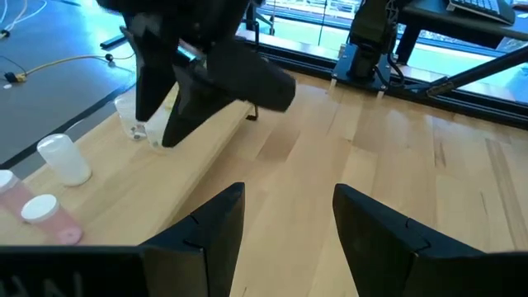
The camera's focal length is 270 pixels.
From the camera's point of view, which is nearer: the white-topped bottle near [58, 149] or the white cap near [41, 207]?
the white cap
